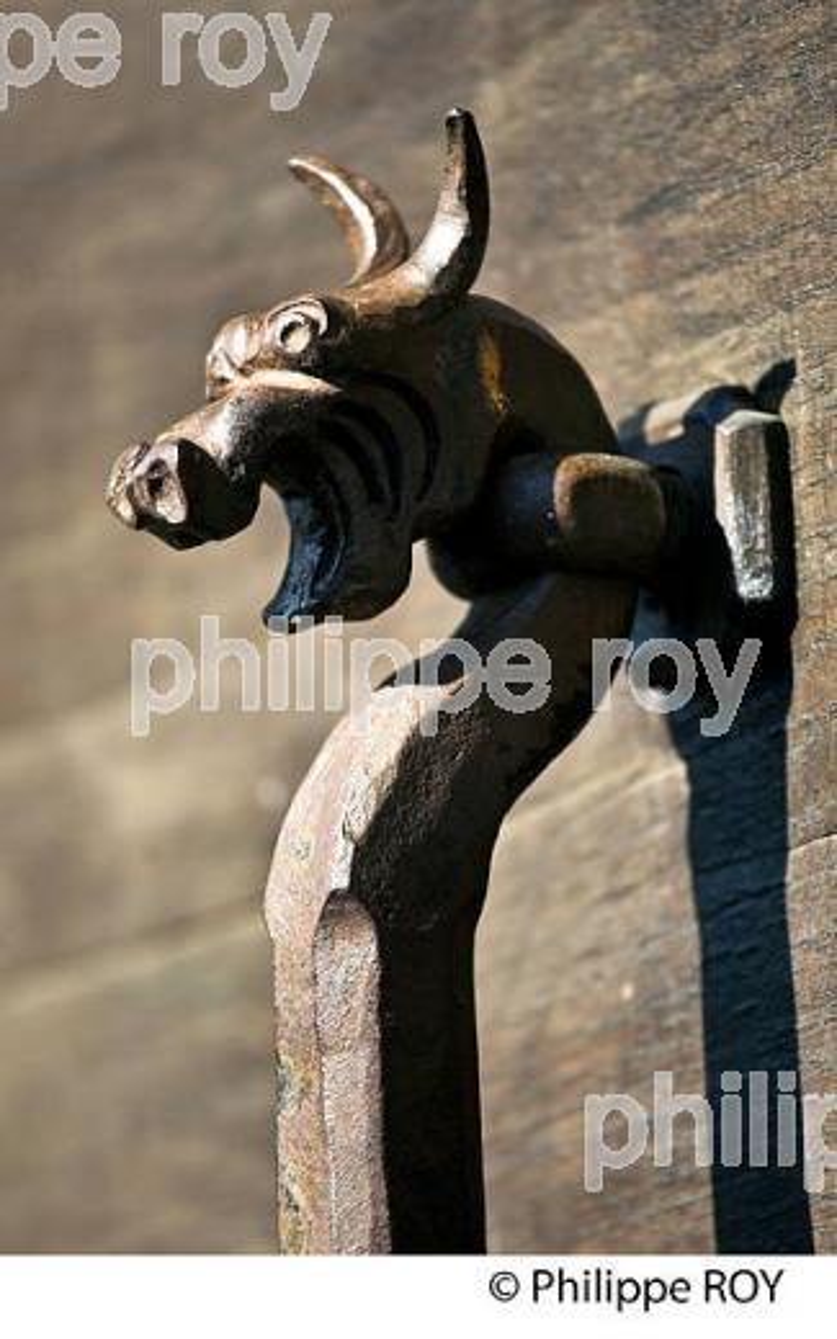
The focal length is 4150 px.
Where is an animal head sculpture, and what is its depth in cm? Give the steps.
Location: (366, 405)
Endpoints: (197, 544), (485, 168)
Size in the image = sqrt((485 - 197)^2 + (544 - 168)^2) = 474 px
Actual size: about 5.5 cm
Depth = focal length * actual size / size in the image = 4150 * 5.5 / 474 = 48.2 cm
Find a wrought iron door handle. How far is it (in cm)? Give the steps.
Location: (395, 784)
Endpoints: (372, 1247), (472, 119)
Size in the image = sqrt((472 - 372)^2 + (1247 - 119)^2) = 1132 px
Actual size: about 13.1 cm
Depth = focal length * actual size / size in the image = 4150 * 13.1 / 1132 = 48.0 cm
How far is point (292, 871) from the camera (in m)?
0.482
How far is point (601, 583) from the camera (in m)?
0.498
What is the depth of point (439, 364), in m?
0.486
